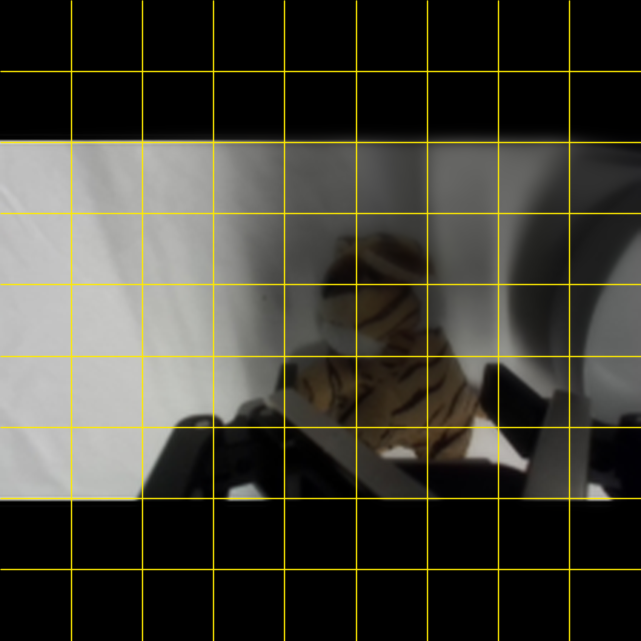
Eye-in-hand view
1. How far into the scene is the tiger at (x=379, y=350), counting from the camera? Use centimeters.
15.1
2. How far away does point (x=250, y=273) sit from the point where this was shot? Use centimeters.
19.9
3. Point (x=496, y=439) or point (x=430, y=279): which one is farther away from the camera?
point (x=496, y=439)
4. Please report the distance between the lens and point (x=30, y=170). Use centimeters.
18.6
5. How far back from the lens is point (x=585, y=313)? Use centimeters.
17.1
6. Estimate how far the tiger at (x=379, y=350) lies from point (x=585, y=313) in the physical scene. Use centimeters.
10.8
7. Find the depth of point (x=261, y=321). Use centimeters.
20.7
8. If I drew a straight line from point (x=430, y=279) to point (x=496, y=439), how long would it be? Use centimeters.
14.0
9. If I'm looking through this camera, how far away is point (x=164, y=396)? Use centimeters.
22.0
